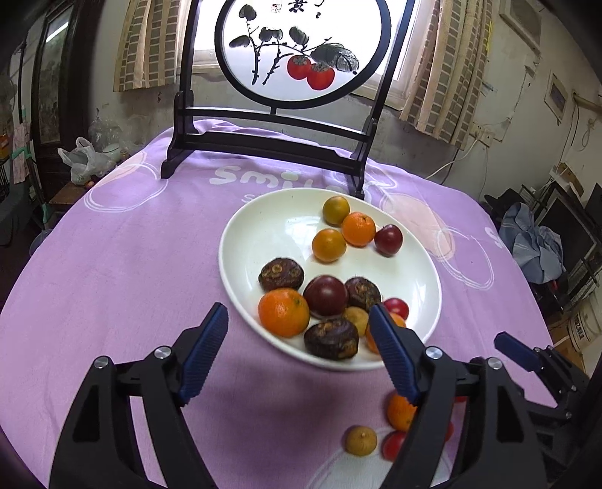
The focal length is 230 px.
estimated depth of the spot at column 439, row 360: 6.5 centimetres
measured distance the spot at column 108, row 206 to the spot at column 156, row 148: 20.6 centimetres
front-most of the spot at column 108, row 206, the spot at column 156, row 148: the spot at column 108, row 206
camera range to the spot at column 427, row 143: 89.2 centimetres
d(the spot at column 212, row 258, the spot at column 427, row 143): 108.7 centimetres
